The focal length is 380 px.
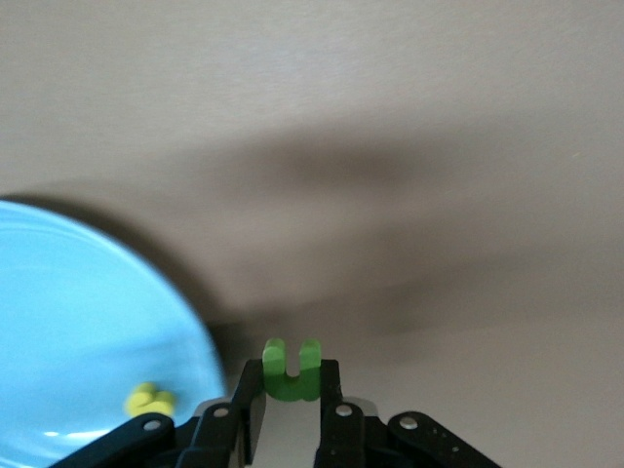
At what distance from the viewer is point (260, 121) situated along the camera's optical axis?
16.7 centimetres

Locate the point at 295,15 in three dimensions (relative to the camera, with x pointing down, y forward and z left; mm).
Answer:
(-92, 154, 8)

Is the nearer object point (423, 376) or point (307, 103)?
point (307, 103)

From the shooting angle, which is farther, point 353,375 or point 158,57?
point 353,375

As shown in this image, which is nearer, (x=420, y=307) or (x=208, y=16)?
(x=208, y=16)

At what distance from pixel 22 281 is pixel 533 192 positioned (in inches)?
9.95

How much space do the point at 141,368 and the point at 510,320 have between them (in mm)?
198

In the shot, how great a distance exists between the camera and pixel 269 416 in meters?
0.219

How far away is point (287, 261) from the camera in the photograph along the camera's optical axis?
18.8 cm

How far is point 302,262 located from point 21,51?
151 mm

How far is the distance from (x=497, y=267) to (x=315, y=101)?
0.121m

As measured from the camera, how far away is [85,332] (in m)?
0.195

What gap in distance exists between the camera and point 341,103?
6.50 inches

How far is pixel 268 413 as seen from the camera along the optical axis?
218mm

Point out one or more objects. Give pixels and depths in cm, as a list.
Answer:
- blue plate (78, 312): 19.1 cm

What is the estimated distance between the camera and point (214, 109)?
16.6 cm

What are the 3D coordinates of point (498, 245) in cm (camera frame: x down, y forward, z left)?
(0.3, 18.6, -9.1)

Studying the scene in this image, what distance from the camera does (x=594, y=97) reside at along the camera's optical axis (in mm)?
164
